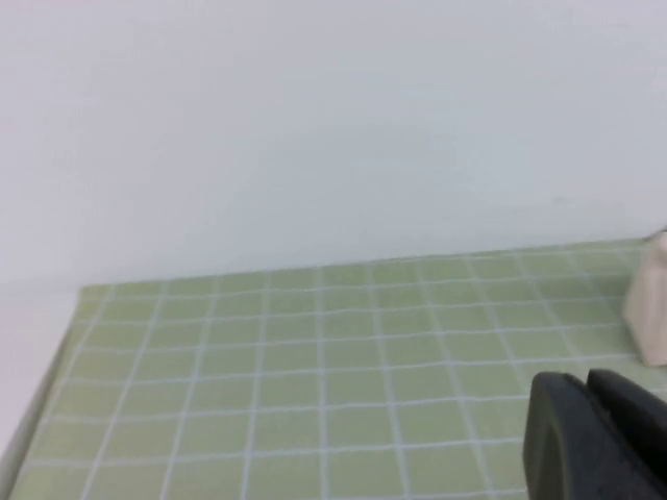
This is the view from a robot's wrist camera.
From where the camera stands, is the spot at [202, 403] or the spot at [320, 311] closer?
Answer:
The spot at [202, 403] and the spot at [320, 311] differ in depth, and the closer of them is the spot at [202, 403].
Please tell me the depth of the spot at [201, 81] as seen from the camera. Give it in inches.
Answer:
The distance from the camera to the spot at [201, 81] is 19.6 inches.
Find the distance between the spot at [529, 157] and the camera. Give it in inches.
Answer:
The distance between the lens and the spot at [529, 157] is 22.3 inches.
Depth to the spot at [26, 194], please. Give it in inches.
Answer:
From where the picture was taken, the spot at [26, 194] is about 20.9 inches away.
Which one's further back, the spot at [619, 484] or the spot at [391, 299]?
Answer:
Comparing how far the spot at [619, 484] and the spot at [391, 299] are from the camera, the farther is the spot at [391, 299].
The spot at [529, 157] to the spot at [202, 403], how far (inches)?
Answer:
Taking depth into account, the spot at [529, 157] and the spot at [202, 403] are 13.9 inches apart.
